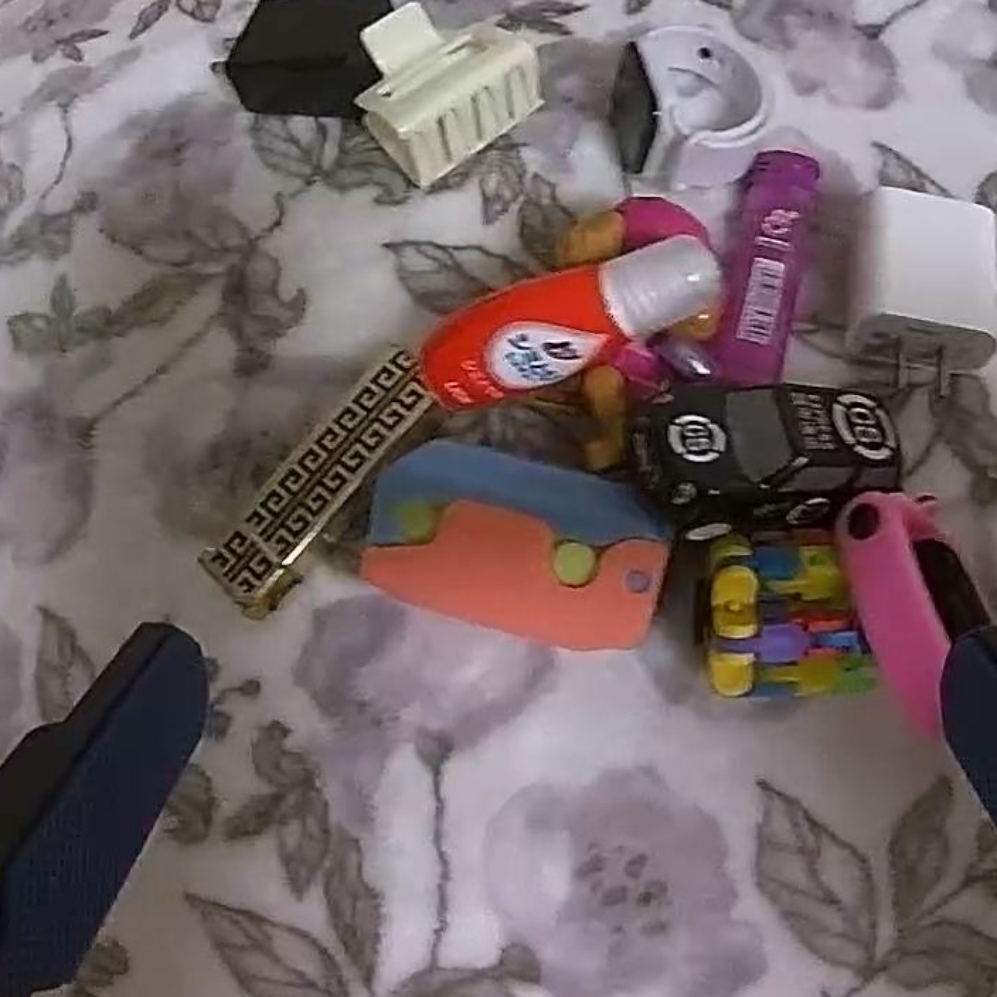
Looking at the image, the black toy car is positioned relative to the purple tube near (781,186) in this vertical direction: down.
Horizontal centring requires the purple tube to move toward the left.
Centring the black toy car horizontally in the photo means moving it to the left.
